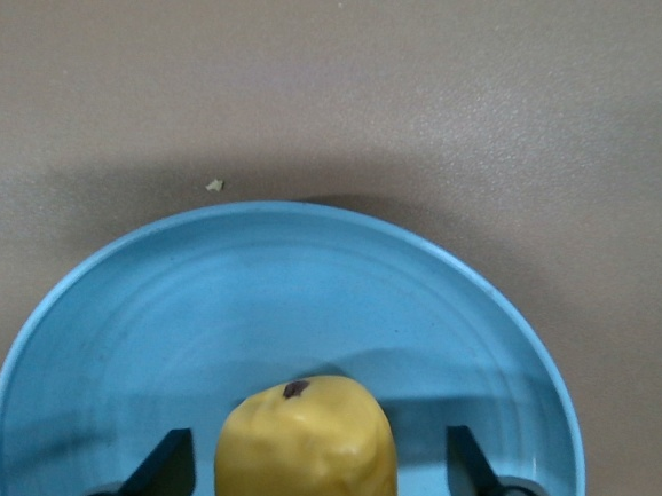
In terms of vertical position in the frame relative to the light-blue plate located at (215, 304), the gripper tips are further down.
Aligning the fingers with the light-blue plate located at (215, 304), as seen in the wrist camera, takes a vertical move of 2.0 inches up.
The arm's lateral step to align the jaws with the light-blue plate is 1.4 inches left.
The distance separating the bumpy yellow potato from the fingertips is 1.7 inches.
